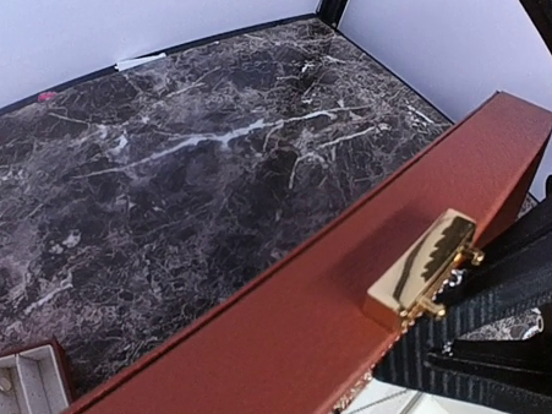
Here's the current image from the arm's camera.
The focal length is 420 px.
Input: which of the spot at pixel (256, 353) and the spot at pixel (534, 101) does the camera see from farther away
Use a full sentence.
Output: Of the spot at pixel (256, 353) and the spot at pixel (534, 101), the one with the larger depth is the spot at pixel (534, 101).
Input: distance between the spot at pixel (157, 189) and the spot at pixel (361, 360)? Round it. Use a full sentence.
Output: From the spot at pixel (157, 189) to the spot at pixel (361, 360) it is 30 cm.
Input: camera to the spot at pixel (361, 360) distance pls
Round it. Use a full sentence.
Output: The estimated depth of the spot at pixel (361, 360) from the camera is 7 cm.
Input: Tell me the distance from the camera to the spot at pixel (410, 61). Round it. Use a full sentence.
Output: The range from the camera to the spot at pixel (410, 61) is 60 cm.
Input: Estimate how far from the lens the spot at pixel (451, 254) is. Round it. Use a full sentence.
Output: The spot at pixel (451, 254) is at a depth of 8 cm.
